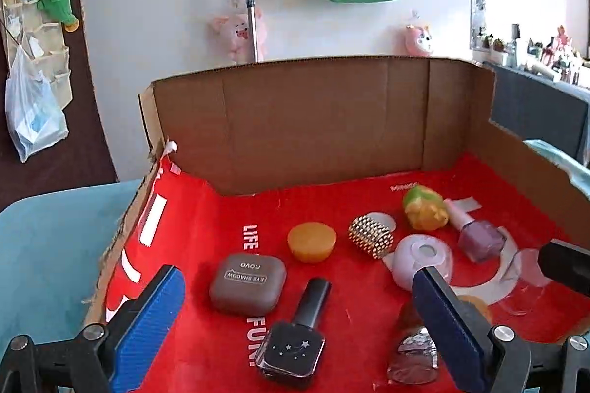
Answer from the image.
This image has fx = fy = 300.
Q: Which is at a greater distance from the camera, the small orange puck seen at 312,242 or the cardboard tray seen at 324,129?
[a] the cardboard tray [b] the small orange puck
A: a
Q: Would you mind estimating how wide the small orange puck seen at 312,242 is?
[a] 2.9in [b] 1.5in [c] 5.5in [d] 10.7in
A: b
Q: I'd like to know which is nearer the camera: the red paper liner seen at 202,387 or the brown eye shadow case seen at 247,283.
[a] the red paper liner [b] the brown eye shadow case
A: a
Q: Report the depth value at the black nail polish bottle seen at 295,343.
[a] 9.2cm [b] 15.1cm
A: b
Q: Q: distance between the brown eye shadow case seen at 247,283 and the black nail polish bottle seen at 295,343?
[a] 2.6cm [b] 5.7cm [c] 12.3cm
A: b
